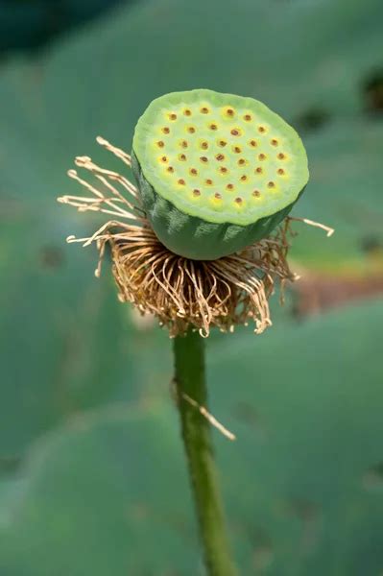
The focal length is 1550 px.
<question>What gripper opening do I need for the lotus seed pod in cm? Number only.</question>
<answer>7.2</answer>
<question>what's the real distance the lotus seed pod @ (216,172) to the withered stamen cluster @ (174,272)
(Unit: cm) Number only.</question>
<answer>5.6</answer>
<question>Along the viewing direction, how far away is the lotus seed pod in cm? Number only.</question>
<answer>64.5</answer>
